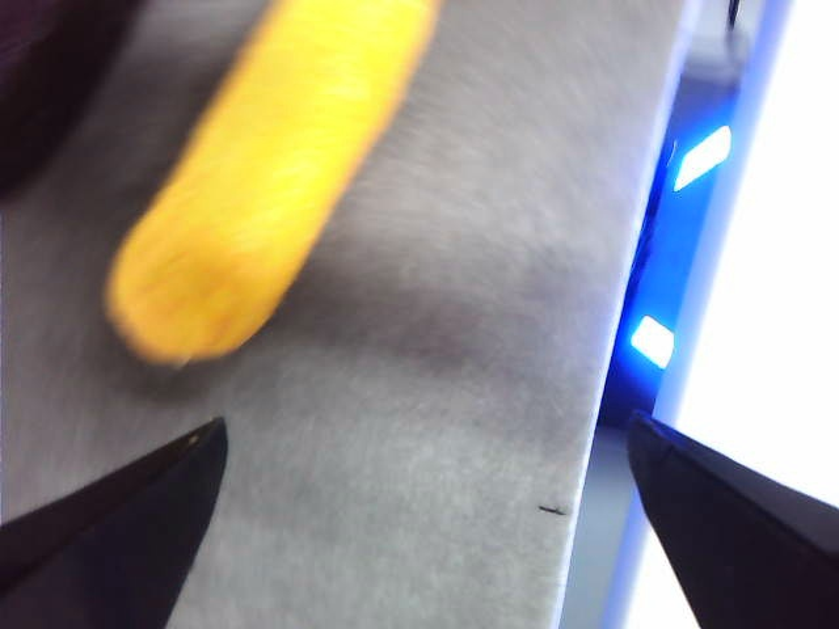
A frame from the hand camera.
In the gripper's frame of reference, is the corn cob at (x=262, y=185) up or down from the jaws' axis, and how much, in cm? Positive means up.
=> 4.8
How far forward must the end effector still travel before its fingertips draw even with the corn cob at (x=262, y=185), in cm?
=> 4.8
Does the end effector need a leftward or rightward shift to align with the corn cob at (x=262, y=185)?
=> left
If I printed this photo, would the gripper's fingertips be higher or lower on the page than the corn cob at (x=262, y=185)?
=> lower
